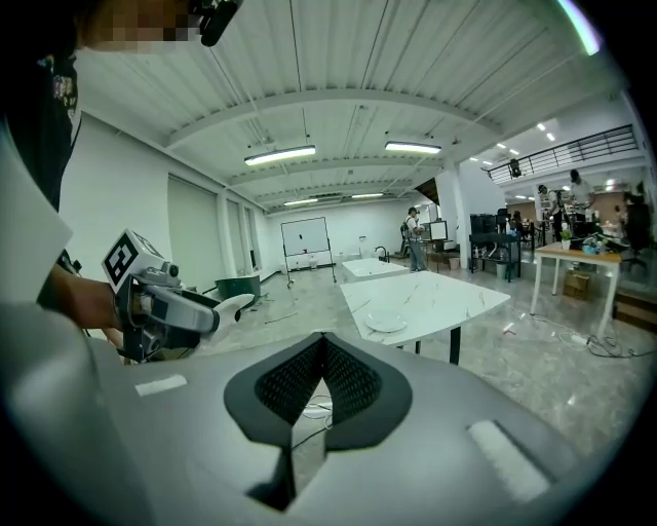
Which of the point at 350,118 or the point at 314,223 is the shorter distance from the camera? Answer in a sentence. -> The point at 350,118 is in front.
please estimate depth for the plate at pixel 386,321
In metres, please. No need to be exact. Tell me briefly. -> About 0.5 m from the camera.
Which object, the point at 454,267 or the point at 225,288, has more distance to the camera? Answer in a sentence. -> My answer is the point at 454,267.
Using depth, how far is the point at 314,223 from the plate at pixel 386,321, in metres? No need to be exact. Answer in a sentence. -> That's roughly 3.9 m.
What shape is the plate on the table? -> The plate is round.
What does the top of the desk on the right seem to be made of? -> Wood, or something wood-look.
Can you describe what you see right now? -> I see a large, bright indoor workspace with tables, a board on a stand and people in the background, with dark gripper jaws in front of me and someone holding a device with a black-and-white marker on the left.
